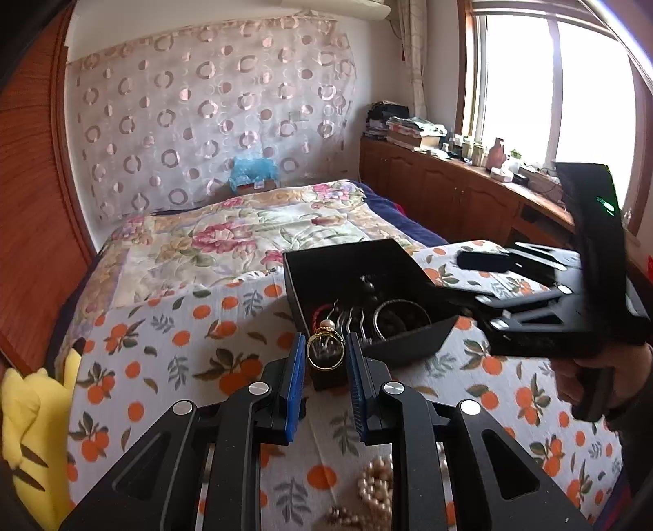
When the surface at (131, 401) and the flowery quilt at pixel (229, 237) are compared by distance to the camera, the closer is the surface at (131, 401).
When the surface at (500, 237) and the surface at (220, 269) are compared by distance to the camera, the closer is the surface at (220, 269).
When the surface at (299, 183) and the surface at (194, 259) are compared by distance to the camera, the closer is the surface at (194, 259).
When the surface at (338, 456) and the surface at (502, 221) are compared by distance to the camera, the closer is the surface at (338, 456).
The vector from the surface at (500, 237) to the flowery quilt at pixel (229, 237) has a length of 1355 millimeters.
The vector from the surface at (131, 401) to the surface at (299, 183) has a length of 2062 millimeters.
